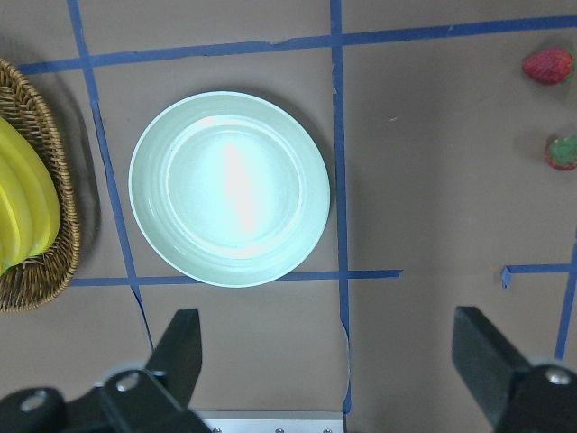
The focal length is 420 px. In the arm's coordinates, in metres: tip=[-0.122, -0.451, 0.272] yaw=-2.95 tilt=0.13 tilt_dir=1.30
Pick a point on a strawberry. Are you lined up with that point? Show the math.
Strawberry: at (550, 67)
Spot straight below the gripper: (329, 166)
Offset right in the picture ≈ 0.184 m
Offset up in the picture ≈ 0.089 m
Picture right, in the arm's axes = (cos(yaw), sin(yaw)) = (cos(-2.95), sin(-2.95)) = (-0.982, -0.190)
Picture up, in the arm's axes = (-sin(yaw), cos(yaw)) = (0.190, -0.982)
Move = offset right · picture right + offset up · picture up = 0.184 · (-0.982, -0.190) + 0.089 · (0.190, -0.982) = (-0.164, -0.122) m
Goal = tip + move = (-0.122, -0.451) + (-0.164, -0.122) = (-0.286, -0.573) m
Distance to move = √((-0.164)² + (-0.122)²) = 0.204 m
Lined up (within 0.02 m)? 0.204 ≥ 0.02, so no
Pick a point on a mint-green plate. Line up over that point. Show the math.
Mint-green plate: at (229, 188)
Spot straight below the gripper: (329, 166)
Offset right in the picture ≈ -0.100 m
Offset up in the picture ≈ -0.021 m
Picture right, in the arm's axes = (cos(yaw), sin(yaw)) = (cos(-2.95), sin(-2.95)) = (-0.982, -0.190)
Picture up, in the arm's axes = (-sin(yaw), cos(yaw)) = (0.190, -0.982)
Move = offset right · picture right + offset up · picture up = -0.100 · (-0.982, -0.190) + (-0.021) · (0.190, -0.982) = (0.094, 0.040) m
Goal = tip + move = (-0.122, -0.451) + (0.094, 0.040) = (-0.028, -0.411) m
Distance to move = √(0.094² + 0.040²) = 0.102 m
Already lined up (within 0.02 m)? 0.102 ≥ 0.02, so no
